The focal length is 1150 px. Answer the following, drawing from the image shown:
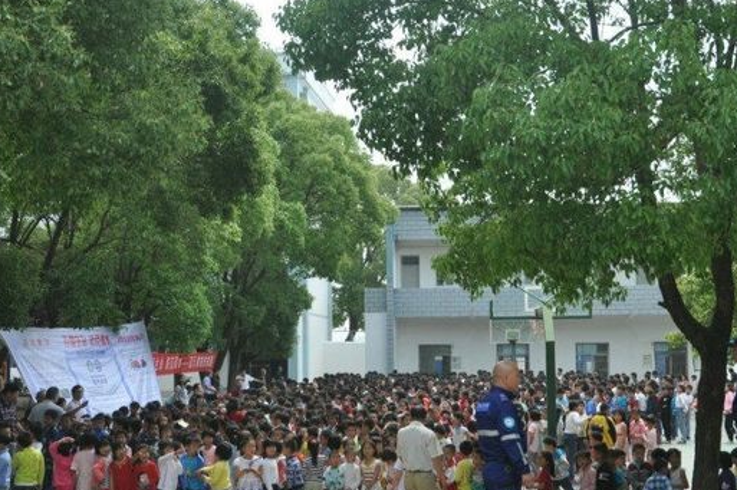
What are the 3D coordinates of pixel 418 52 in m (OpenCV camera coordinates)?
(0.54, -2.05, 12.27)

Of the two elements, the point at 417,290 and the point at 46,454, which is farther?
the point at 417,290

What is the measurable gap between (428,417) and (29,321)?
8.55 m

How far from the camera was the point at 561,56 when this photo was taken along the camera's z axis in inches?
410

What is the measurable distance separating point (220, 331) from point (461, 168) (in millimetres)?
25121

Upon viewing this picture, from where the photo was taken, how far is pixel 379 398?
26.1 m

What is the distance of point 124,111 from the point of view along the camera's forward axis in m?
12.6

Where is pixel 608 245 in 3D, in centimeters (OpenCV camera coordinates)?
(203, 0, 966)

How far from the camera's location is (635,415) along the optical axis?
19503mm

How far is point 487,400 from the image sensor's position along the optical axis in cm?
894

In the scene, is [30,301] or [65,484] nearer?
[65,484]

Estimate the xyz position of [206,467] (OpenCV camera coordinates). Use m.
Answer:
(-2.04, 2.80, 14.54)

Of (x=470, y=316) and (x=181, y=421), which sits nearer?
(x=181, y=421)

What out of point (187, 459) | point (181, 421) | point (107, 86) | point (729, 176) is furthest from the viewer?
point (181, 421)

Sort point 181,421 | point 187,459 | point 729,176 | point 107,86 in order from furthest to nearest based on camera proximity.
point 181,421
point 187,459
point 107,86
point 729,176

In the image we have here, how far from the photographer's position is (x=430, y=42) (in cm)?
1219

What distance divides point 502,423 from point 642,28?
4.52m

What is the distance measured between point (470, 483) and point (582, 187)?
509cm

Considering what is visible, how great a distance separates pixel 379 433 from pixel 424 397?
8.37 meters

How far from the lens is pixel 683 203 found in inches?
379

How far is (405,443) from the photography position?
12186 millimetres

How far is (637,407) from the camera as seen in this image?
25130 mm

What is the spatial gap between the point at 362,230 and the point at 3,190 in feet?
75.3
